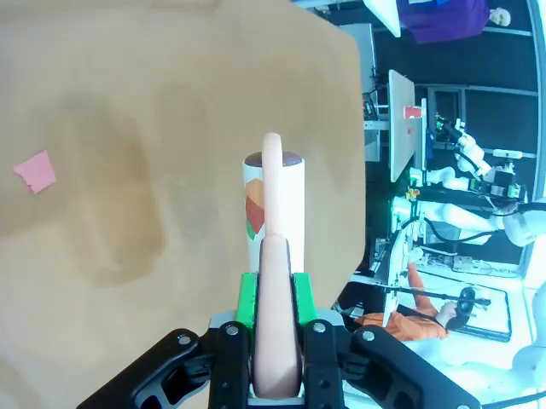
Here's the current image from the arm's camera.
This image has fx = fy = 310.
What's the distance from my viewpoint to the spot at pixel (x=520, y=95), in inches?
118.0 in
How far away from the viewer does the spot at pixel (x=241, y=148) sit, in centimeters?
33.8 cm
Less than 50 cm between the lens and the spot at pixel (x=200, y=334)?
yes
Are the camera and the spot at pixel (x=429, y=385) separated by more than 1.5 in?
yes
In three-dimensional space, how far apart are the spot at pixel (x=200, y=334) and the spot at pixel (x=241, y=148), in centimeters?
20.8 cm
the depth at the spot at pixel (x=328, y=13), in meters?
2.670 m
